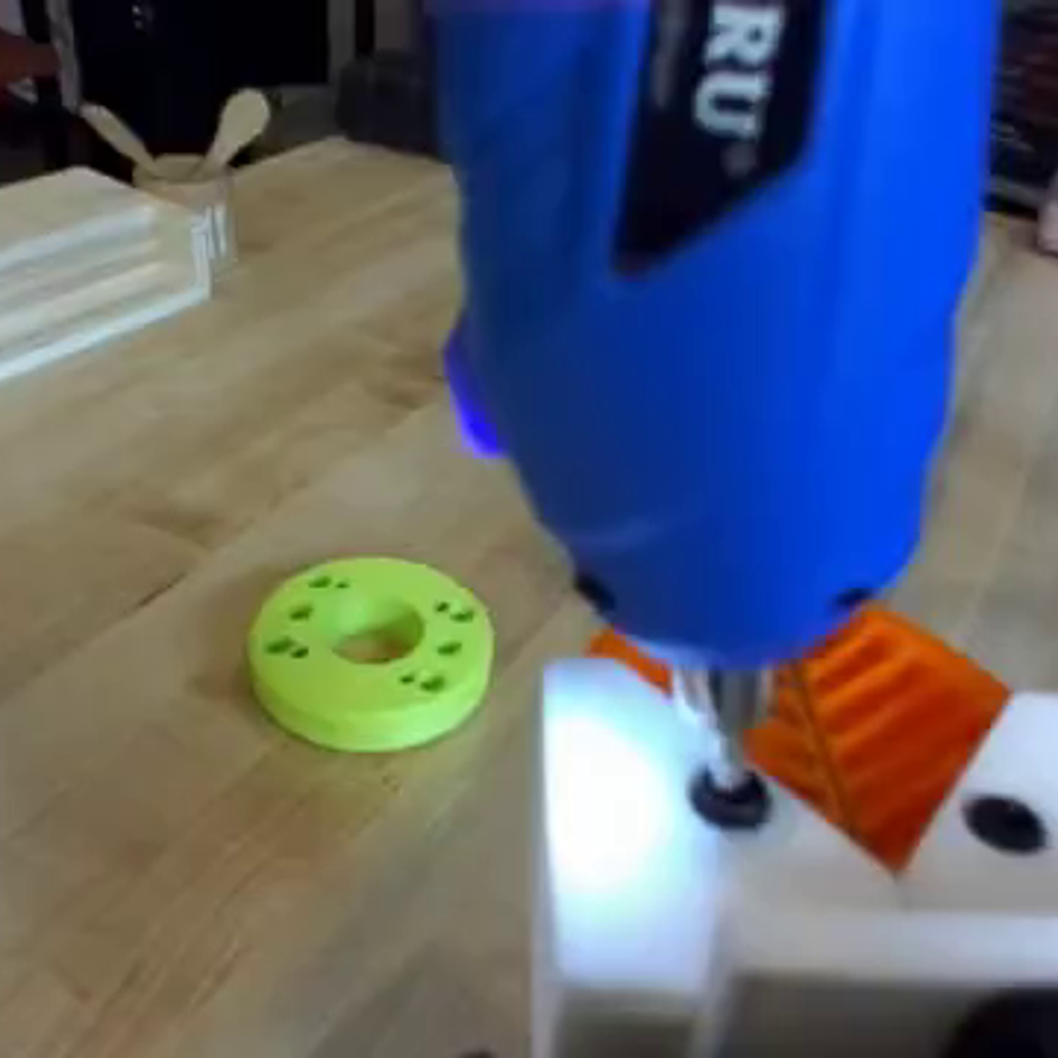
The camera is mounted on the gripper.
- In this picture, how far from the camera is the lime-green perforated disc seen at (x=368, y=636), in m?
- 0.414 metres.
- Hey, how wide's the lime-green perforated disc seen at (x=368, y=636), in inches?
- 3.5 inches.
